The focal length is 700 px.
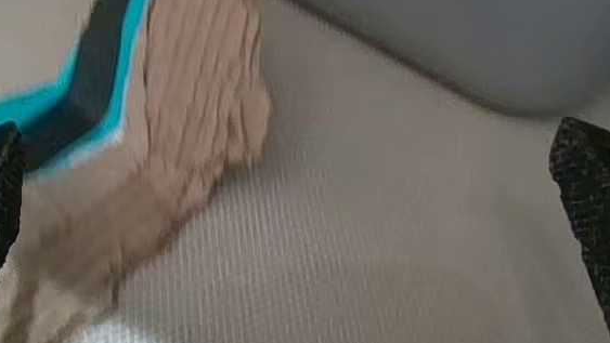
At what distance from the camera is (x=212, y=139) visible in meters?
0.143

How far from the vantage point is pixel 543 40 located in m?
0.171

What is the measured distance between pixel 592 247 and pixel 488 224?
54 millimetres

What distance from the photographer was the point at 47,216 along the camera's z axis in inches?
5.12

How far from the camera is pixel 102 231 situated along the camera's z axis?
0.132m

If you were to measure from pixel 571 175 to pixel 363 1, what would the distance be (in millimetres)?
88

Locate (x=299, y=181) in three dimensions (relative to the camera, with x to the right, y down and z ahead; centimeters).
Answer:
(-0.2, 0.2, 15.5)

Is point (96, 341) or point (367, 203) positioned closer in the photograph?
point (96, 341)

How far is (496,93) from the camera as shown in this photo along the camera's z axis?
0.600ft

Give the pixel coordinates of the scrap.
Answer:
[187, 84]

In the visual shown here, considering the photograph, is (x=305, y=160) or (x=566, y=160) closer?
(x=566, y=160)

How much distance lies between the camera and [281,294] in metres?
0.137

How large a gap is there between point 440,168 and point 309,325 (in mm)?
55

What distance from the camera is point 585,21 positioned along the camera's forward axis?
6.52 inches

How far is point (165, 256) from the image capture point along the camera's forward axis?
13.4 centimetres

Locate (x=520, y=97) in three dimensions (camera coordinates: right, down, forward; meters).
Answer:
(0.053, -0.019, 0.180)

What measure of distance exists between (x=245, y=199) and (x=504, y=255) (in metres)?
0.057
